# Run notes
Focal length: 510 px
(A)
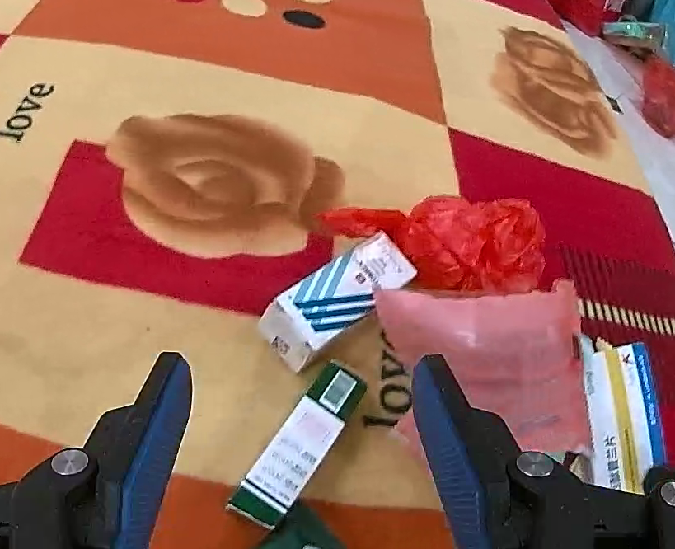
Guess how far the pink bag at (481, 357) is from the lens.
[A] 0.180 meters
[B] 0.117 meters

[A]

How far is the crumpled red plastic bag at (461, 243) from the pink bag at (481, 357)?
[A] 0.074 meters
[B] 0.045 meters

[A]

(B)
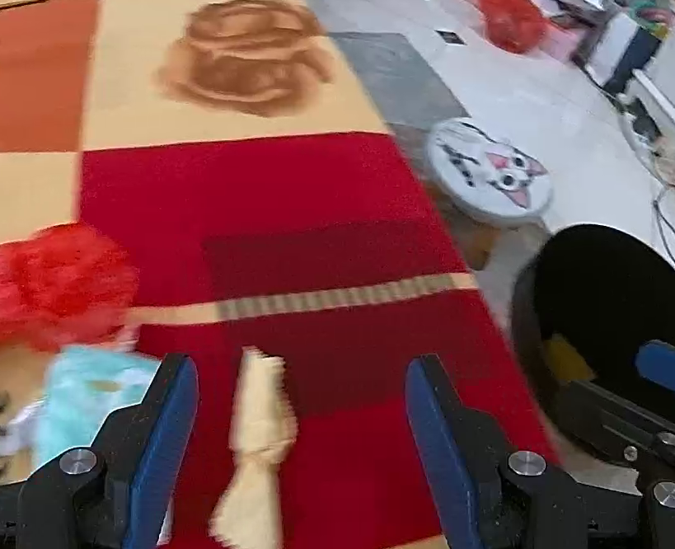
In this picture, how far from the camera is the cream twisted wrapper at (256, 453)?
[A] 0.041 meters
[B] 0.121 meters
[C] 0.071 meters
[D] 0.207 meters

[D]

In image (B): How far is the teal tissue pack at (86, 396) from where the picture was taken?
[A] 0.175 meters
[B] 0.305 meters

[A]

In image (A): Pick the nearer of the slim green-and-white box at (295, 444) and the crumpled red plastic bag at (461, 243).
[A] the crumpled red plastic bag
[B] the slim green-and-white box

[B]

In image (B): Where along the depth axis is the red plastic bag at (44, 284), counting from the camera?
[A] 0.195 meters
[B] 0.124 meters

[A]

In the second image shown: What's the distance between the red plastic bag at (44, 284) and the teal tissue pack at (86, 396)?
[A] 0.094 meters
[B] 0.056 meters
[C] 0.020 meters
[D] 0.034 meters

[B]

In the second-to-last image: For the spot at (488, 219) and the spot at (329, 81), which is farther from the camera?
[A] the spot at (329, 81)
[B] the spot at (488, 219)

[A]

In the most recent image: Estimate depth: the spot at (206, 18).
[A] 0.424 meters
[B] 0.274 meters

[A]

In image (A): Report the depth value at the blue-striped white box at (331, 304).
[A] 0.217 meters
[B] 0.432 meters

[A]

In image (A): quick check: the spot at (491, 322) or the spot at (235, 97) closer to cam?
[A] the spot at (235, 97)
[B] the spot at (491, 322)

[B]

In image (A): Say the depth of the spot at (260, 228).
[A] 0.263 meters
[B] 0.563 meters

[A]

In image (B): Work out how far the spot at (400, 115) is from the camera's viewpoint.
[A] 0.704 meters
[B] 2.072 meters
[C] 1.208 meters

[C]

